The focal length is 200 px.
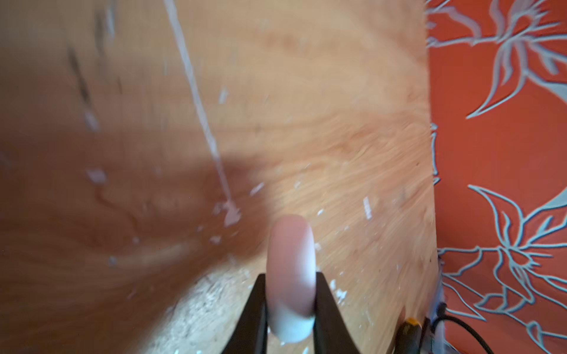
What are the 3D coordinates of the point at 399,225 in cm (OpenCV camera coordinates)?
(17.4, 8.1, 31.0)

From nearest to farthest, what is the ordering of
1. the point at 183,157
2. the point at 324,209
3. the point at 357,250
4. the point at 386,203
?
1. the point at 183,157
2. the point at 324,209
3. the point at 357,250
4. the point at 386,203

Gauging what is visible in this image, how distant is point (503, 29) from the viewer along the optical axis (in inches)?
16.67

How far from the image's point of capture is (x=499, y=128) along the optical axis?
455 mm

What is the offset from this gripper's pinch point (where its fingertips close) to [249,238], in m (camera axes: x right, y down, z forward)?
(-0.022, -0.013, 0.024)

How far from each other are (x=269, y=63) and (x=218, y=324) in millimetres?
146

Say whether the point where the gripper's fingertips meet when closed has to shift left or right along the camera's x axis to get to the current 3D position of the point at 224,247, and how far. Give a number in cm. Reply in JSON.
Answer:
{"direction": "left", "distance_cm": 3.4}

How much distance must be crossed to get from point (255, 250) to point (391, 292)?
0.853ft

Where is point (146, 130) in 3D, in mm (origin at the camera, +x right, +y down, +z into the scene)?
(-60, -15, 83)

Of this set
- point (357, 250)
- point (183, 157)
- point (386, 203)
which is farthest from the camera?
point (386, 203)

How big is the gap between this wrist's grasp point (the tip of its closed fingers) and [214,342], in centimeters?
5.1

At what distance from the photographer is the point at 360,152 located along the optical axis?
0.22 metres

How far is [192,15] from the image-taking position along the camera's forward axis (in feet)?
0.32

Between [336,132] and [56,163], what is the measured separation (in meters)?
0.17

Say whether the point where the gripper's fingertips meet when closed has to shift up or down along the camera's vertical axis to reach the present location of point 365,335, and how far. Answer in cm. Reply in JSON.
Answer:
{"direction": "down", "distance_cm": 12.2}

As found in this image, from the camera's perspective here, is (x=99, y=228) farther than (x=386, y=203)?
No

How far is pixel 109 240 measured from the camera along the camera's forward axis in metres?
0.07

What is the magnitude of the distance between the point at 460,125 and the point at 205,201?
2.083ft

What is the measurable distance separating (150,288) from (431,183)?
562mm

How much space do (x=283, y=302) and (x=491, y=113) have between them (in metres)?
0.63

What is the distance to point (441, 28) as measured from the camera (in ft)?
1.61

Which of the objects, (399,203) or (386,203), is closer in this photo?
(386,203)

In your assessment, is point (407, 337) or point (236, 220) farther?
point (407, 337)

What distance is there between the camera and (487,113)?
0.46 meters

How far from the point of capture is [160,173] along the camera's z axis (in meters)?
0.09

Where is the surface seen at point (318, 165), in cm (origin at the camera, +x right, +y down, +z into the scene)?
(2.5, -0.3, 16.6)

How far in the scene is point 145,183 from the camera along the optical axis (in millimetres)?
83
